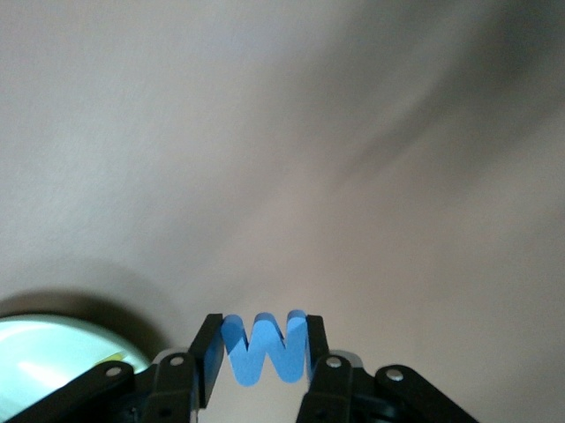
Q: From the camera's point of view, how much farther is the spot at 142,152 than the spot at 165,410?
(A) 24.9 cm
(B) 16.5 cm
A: B
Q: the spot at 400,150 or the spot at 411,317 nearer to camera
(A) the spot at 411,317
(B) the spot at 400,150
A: B
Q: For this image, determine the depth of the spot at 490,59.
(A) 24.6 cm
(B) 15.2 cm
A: A
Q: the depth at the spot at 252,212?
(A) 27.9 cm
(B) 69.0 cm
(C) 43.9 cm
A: A
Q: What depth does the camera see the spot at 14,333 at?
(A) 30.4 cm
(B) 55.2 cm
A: A
